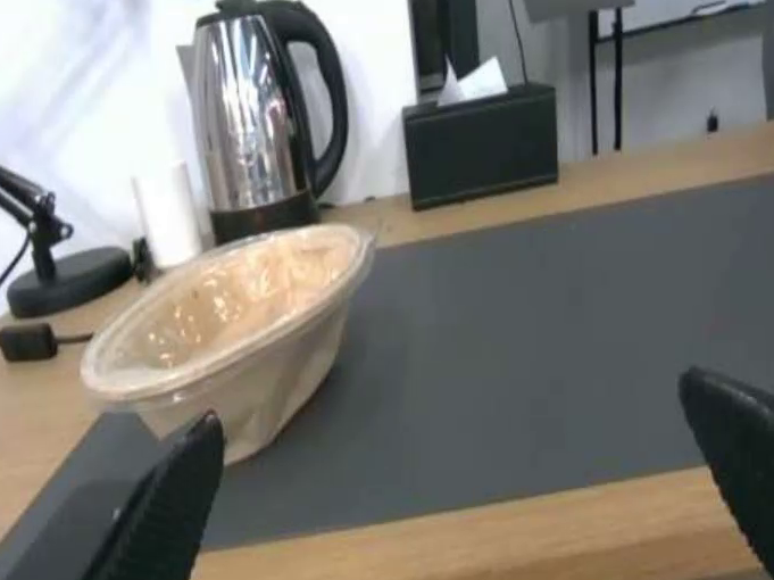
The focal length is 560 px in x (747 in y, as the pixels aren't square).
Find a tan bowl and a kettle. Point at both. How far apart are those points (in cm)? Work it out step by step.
Tan bowl: pixel (283, 284), depth ≈ 42.1 cm
Kettle: pixel (264, 176), depth ≈ 71.0 cm
Gap in the image plane ≈ 15.9 cm
Depth gap = 71.0 - 42.1 = 28.9 cm
Straight-line distance = sqrt(gap in the image plane^2 + depth gap^2) = sqrt(15.9^2 + 28.9^2) = 33.0 cm
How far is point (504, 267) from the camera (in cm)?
50.5
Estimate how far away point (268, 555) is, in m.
0.254
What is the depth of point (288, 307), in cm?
41.1
